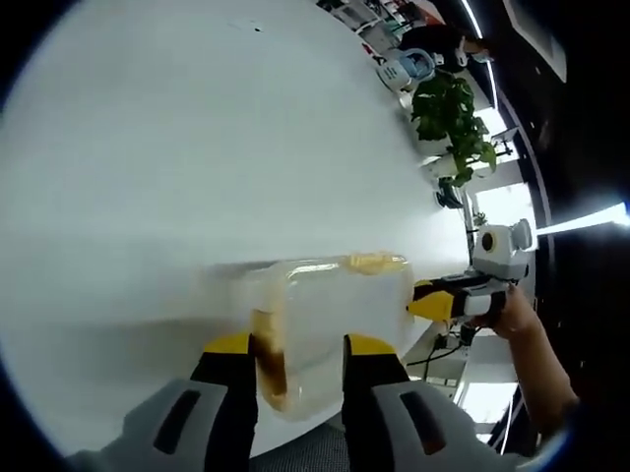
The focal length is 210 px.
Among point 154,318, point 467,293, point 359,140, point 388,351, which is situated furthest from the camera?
point 359,140

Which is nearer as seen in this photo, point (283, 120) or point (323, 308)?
point (323, 308)

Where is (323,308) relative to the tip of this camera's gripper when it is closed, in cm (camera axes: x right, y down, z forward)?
(1.5, 1.4, 5.9)

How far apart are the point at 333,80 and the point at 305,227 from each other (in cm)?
29.7

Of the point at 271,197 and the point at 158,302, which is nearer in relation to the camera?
the point at 158,302

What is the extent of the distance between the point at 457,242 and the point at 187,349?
1.08 metres

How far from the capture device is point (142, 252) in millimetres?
109

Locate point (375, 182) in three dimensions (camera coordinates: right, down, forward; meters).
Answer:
(0.107, -0.091, 0.320)

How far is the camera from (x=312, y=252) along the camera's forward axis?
8.31 inches

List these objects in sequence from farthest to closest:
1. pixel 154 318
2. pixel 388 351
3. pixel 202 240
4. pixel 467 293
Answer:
pixel 467 293 → pixel 202 240 → pixel 154 318 → pixel 388 351

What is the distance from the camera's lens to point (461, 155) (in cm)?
47.4

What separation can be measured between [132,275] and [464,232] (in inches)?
59.20

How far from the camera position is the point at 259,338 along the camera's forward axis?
0.333 feet

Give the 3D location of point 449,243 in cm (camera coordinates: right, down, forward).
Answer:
(53.8, 2.0, 67.4)

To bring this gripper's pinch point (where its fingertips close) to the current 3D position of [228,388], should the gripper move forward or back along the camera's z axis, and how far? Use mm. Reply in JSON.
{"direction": "back", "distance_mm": 70}

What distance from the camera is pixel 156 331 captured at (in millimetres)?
105

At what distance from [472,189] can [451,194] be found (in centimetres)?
465.0

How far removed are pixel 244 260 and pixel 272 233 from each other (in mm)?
36

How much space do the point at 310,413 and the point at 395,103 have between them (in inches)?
30.27

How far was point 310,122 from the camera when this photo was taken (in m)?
0.24

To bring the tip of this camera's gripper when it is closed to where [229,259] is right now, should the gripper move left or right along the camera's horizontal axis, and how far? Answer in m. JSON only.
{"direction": "left", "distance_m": 0.059}

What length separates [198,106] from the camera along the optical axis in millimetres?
143

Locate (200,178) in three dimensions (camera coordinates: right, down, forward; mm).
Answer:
(-86, -47, 144)

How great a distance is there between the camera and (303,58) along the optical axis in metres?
0.26

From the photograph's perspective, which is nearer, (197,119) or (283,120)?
(197,119)

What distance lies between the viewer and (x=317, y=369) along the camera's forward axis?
179 millimetres

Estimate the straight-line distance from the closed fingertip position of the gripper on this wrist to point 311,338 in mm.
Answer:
62
